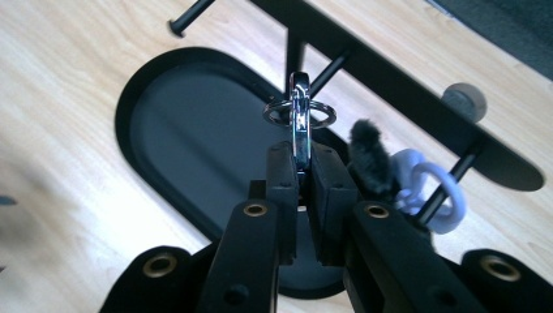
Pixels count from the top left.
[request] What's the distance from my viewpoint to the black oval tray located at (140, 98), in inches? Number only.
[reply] 12.3
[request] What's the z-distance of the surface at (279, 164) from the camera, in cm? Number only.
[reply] 9.2
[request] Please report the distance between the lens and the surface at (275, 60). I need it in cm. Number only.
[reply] 32.8
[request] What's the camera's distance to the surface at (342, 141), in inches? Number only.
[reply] 11.9
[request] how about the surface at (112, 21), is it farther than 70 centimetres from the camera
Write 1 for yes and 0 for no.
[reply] 0
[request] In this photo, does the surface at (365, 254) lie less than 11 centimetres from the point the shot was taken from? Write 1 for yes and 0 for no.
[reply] 1
